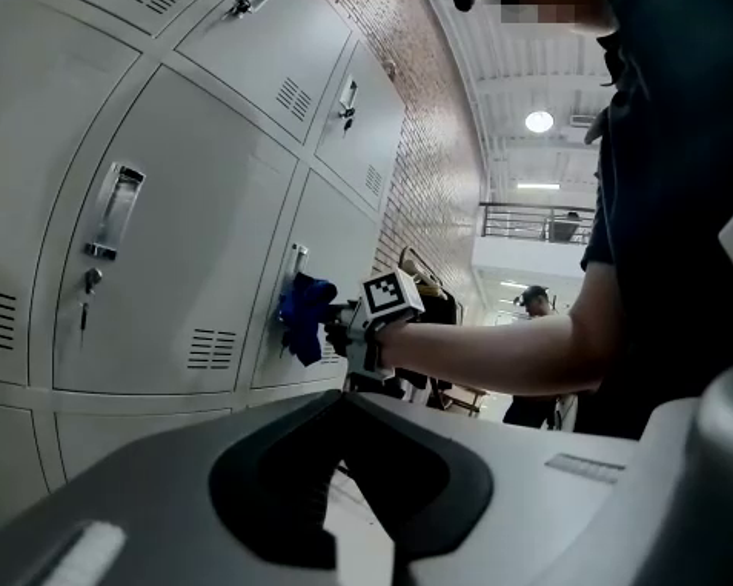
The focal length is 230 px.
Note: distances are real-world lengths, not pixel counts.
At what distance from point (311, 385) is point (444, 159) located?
112.16 inches

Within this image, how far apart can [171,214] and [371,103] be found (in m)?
0.57

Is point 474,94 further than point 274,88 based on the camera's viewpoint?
Yes

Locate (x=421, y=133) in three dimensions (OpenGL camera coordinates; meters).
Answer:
(0.537, 1.458, -1.857)

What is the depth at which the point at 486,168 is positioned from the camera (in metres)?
4.35

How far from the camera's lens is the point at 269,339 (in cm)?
38.6

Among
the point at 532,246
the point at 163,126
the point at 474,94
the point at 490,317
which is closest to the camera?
the point at 163,126

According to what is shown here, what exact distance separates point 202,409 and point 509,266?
4.95m

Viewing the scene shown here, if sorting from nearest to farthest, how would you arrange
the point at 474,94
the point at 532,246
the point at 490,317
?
the point at 474,94 → the point at 532,246 → the point at 490,317

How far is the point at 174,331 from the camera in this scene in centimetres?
24.7

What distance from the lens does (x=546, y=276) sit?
3880 millimetres

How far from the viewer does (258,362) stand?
373mm

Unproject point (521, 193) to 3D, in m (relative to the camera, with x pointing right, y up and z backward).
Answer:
(3.495, 2.167, -4.472)

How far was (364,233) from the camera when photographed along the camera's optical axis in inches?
22.87

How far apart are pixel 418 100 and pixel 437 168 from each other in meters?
0.72

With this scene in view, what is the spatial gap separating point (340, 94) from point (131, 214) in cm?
48.2

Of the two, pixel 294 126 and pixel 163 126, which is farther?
pixel 294 126

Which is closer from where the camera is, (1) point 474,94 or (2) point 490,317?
(1) point 474,94

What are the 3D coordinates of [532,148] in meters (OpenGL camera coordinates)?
(3.388, 2.816, -3.693)

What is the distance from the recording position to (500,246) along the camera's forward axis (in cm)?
425.1

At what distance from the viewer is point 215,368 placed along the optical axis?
0.30 metres

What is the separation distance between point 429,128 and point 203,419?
8.728ft

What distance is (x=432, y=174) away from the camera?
217.2cm
